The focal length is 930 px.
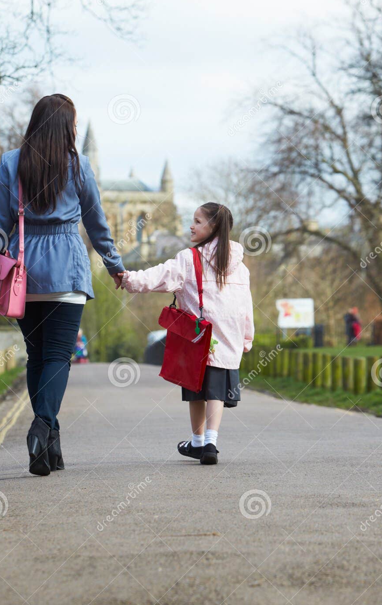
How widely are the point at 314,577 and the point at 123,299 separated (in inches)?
2381

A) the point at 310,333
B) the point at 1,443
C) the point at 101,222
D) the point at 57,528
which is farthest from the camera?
the point at 310,333

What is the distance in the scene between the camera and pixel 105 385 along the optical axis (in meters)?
18.8

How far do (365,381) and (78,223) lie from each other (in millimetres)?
9641

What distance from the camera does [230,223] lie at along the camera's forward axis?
237 inches

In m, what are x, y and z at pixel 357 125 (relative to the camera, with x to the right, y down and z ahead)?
(3.96, -4.21, 22.29)

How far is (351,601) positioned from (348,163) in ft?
90.0

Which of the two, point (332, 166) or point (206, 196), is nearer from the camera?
point (332, 166)

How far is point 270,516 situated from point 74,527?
832 millimetres

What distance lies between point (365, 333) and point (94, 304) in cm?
2598

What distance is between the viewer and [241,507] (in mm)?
4154

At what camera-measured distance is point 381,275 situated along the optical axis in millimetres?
29463

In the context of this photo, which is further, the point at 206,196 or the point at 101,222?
the point at 206,196

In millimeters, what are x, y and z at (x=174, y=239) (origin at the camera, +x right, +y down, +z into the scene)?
(-669, -2527, 37544)

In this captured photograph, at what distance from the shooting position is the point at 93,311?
58.6 meters

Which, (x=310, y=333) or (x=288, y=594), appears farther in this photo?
(x=310, y=333)

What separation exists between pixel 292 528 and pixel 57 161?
251cm

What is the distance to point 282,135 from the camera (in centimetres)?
2790

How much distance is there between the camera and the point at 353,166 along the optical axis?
1155 inches

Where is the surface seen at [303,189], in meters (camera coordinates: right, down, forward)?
(3.42, -3.44, 28.42)

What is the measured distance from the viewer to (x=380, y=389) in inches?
550

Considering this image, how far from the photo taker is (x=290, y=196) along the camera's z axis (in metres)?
28.3

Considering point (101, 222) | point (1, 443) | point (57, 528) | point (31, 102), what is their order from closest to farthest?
point (57, 528) → point (101, 222) → point (1, 443) → point (31, 102)
